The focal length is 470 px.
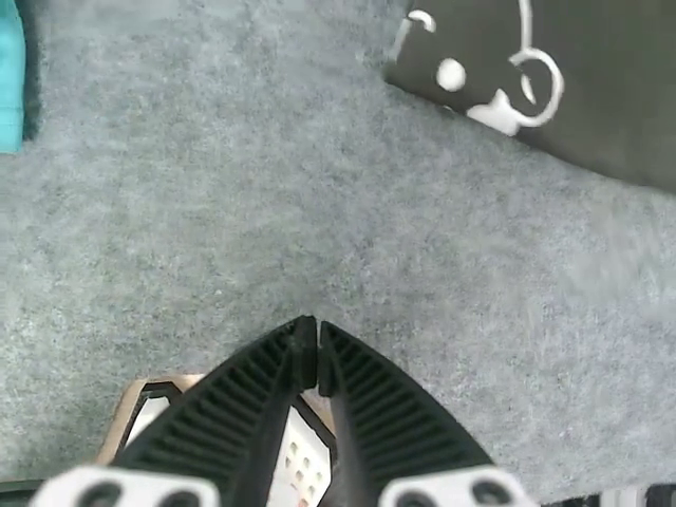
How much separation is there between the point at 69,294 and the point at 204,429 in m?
0.169

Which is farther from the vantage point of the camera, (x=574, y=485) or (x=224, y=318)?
(x=574, y=485)

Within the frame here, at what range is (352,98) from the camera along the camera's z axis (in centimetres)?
20.4

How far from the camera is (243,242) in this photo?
0.220m

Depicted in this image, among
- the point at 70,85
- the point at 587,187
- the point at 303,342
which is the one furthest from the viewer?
the point at 587,187

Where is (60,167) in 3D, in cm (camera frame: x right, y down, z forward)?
(-12.4, -3.7, 20.6)

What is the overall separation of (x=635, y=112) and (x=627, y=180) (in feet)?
0.099

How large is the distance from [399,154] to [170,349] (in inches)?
5.65

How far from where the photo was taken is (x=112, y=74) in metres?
0.197

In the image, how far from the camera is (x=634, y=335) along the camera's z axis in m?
0.246

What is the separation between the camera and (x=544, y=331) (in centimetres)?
24.1

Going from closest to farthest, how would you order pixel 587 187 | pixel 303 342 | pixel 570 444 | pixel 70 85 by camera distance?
pixel 303 342 → pixel 70 85 → pixel 587 187 → pixel 570 444

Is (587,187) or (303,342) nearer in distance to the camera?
(303,342)

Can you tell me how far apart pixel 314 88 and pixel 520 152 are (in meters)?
0.096

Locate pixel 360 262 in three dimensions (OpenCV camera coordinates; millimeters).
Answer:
(6, 4, 226)

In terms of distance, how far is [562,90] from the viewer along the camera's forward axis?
0.195m

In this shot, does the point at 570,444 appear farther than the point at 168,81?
Yes

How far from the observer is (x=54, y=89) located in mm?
197

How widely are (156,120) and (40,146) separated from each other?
0.051 metres

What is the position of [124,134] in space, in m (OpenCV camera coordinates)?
(-0.095, -0.051, 0.204)

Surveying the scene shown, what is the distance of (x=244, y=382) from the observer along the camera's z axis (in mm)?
104

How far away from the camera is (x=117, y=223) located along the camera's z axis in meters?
0.214
